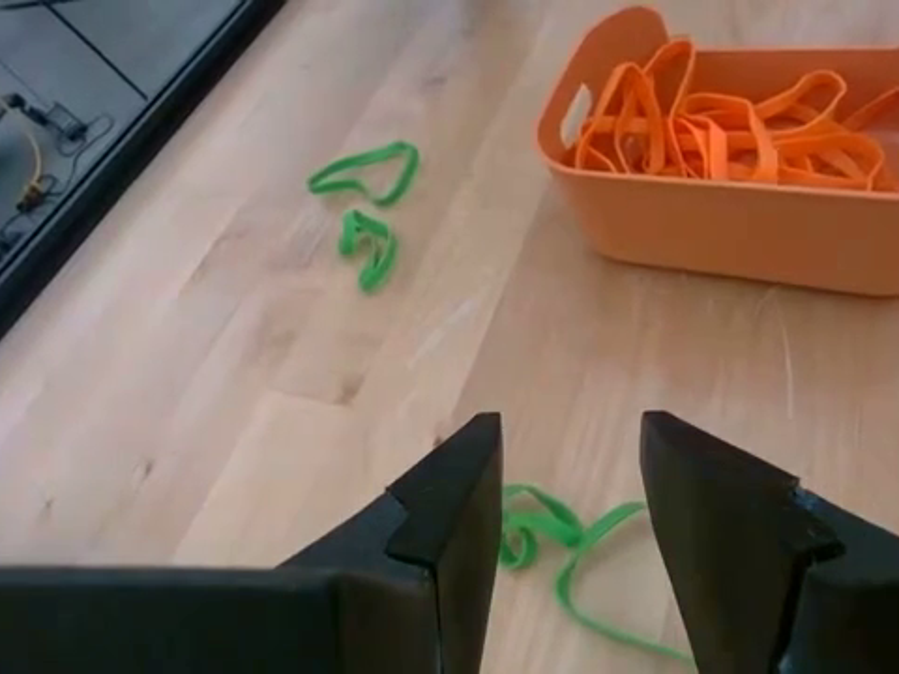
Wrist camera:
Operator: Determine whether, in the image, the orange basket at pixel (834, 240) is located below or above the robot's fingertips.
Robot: above
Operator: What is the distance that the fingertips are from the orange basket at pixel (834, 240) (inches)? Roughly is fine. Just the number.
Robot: 5
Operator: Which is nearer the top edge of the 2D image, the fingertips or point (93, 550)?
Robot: the fingertips
